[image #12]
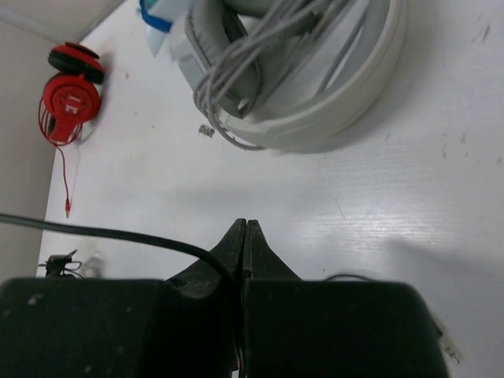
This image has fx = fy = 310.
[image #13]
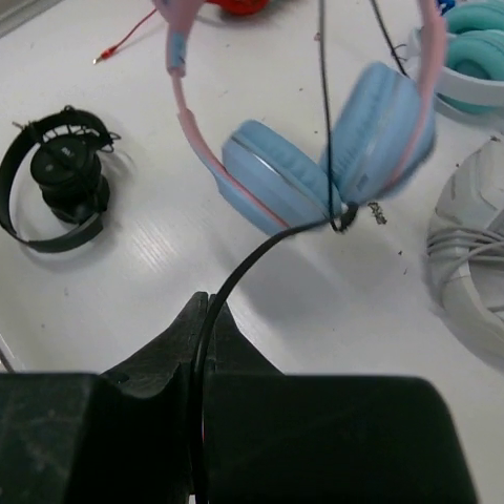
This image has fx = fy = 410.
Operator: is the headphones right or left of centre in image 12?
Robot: Left
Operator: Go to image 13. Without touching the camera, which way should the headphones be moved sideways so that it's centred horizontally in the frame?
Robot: Right
